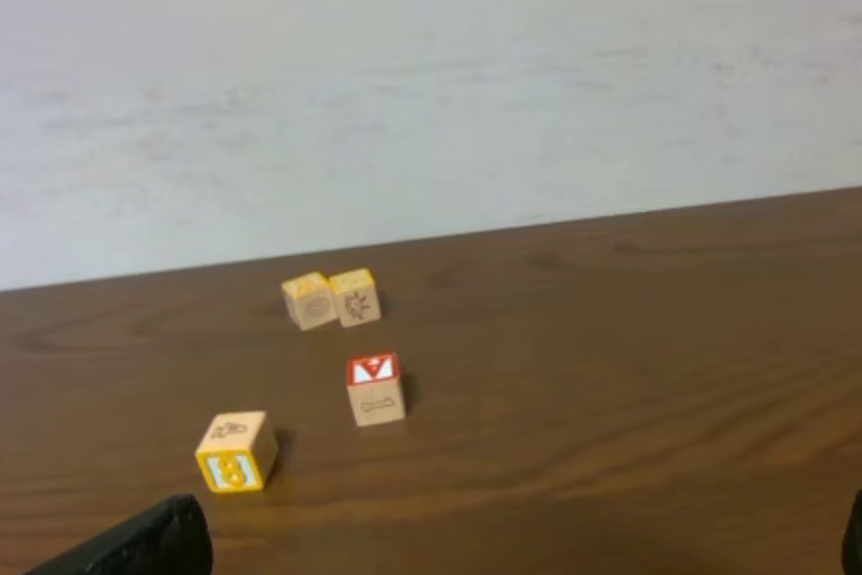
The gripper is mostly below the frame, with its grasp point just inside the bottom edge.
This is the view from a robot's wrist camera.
How far away along the pointing direction is the block at (234,453) from the gripper fingertips?
=> 20.0 cm
Tell me if the block at (234,453) is further right than the fingers. Reply YES or NO.
=> NO
